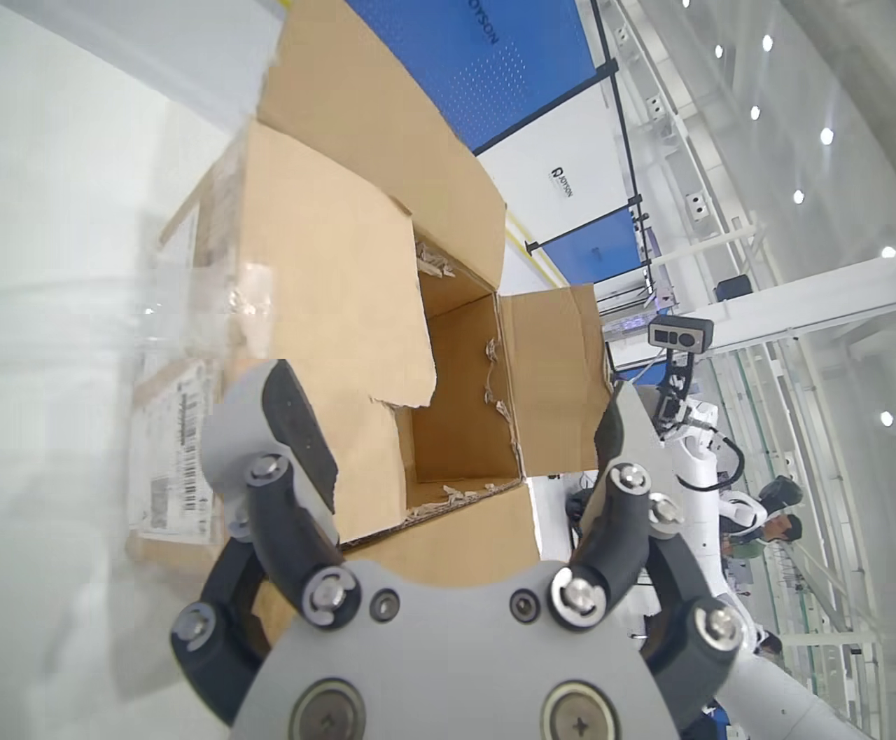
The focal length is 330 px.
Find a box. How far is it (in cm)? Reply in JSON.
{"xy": [340, 242], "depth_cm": 20.2}
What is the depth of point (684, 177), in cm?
477.1
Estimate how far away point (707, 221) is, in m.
4.82
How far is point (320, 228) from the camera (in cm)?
19.3
